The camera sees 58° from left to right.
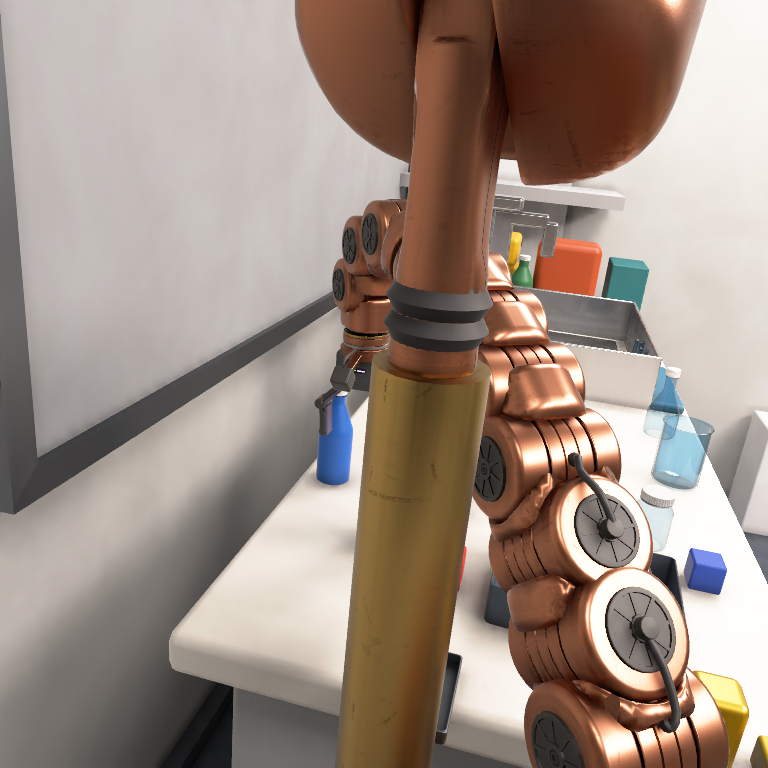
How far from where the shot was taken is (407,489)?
28.9cm

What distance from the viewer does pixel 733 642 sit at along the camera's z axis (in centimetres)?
90.6

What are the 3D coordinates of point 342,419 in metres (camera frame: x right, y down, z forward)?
(-0.071, 0.061, 1.175)

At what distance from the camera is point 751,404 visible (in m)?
3.241

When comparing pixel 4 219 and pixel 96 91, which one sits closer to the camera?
pixel 4 219

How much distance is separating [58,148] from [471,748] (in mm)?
890

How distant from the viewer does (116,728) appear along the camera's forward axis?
141.6 centimetres

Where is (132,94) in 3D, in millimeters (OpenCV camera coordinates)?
(-374, -431, 1021)

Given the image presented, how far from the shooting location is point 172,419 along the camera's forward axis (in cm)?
142.5

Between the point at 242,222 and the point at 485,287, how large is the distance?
1.260m

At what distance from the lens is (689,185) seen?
119.09 inches

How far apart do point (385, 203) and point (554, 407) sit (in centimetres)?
33.0

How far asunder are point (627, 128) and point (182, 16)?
1081 mm

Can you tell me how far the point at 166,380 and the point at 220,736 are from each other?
1091 mm

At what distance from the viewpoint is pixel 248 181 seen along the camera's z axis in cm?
144.7

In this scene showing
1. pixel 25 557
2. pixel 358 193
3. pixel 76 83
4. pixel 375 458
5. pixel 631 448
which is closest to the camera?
pixel 375 458

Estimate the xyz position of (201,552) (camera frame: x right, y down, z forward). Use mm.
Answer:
(-446, 412, 1676)

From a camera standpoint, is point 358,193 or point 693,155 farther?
point 693,155

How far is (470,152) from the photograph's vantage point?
9.85 inches

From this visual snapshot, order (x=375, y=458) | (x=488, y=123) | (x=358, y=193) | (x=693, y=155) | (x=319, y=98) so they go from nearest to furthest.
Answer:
(x=488, y=123) < (x=375, y=458) < (x=319, y=98) < (x=358, y=193) < (x=693, y=155)

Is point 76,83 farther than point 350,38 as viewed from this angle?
Yes

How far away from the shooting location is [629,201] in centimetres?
310.4

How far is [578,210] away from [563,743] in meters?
3.001
